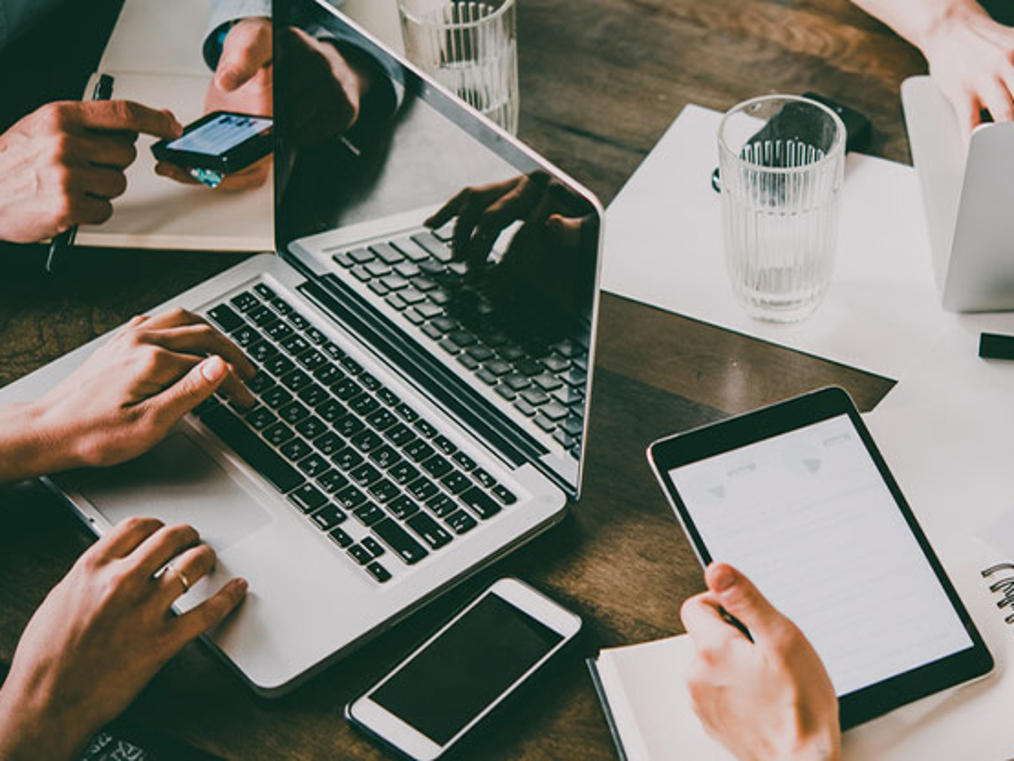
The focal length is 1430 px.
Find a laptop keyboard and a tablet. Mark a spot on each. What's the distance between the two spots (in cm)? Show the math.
Laptop keyboard: pixel (346, 441), depth: about 80.0 cm
Tablet: pixel (824, 546), depth: about 73.9 cm
Gap in the image plane: about 26.7 cm
Depth gap = 80.0 - 73.9 = 6.1 cm
Total distance = sqrt(gap in the image plane^2 + depth gap^2) = sqrt(26.7^2 + 6.1^2) = 27.4 cm
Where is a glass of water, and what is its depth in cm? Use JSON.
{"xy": [780, 203], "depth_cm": 84.0}
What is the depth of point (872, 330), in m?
0.88
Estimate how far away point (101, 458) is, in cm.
78.1
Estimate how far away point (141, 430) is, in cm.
78.5
